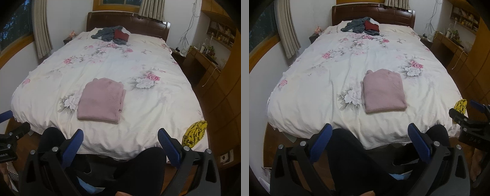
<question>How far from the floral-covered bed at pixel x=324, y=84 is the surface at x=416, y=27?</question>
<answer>about 2.447 meters</answer>
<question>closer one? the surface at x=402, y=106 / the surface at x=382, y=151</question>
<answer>the surface at x=402, y=106</answer>
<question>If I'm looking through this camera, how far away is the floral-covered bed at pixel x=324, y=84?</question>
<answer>about 0.550 meters</answer>
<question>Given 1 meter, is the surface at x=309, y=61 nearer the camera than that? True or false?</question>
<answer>true</answer>
